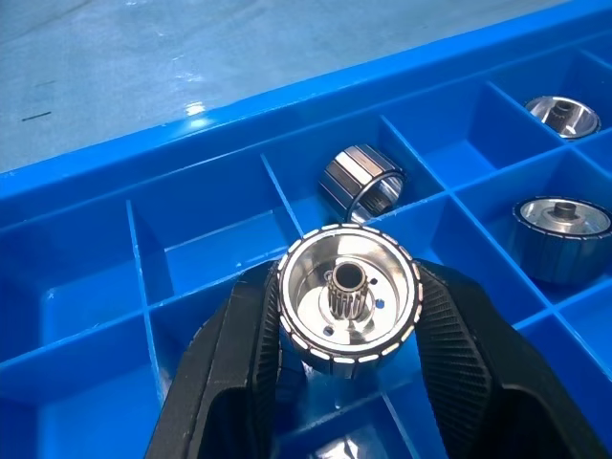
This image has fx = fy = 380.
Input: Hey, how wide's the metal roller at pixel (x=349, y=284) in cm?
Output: 3.5 centimeters
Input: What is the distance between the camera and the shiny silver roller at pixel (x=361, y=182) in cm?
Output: 14.5 centimeters
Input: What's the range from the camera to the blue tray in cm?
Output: 16.4 centimeters
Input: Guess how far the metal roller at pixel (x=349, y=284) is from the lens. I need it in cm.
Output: 8.8 centimeters
